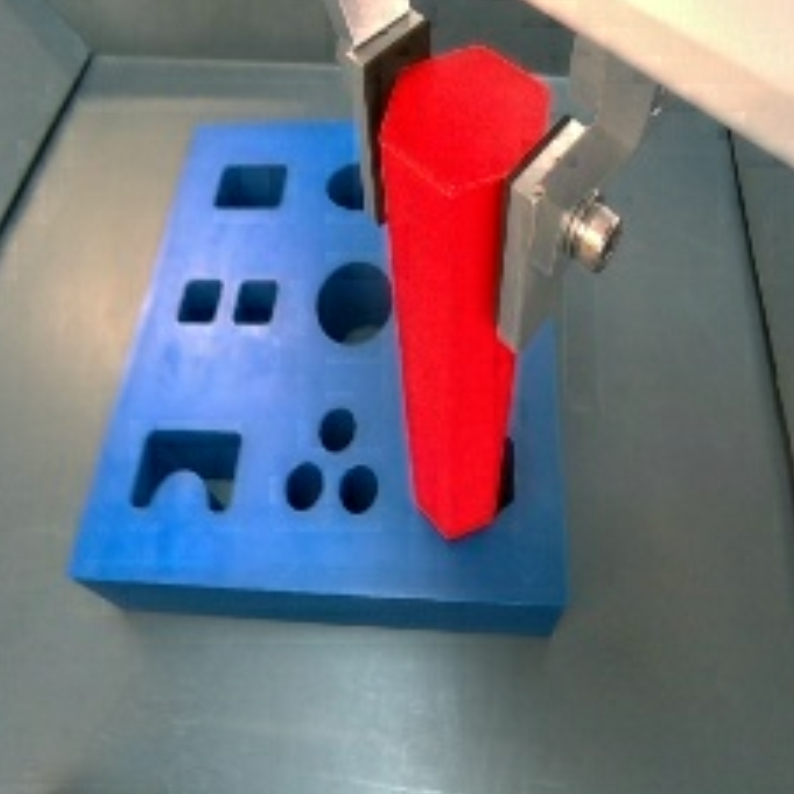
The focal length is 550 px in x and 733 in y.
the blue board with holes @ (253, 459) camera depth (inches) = 10.6
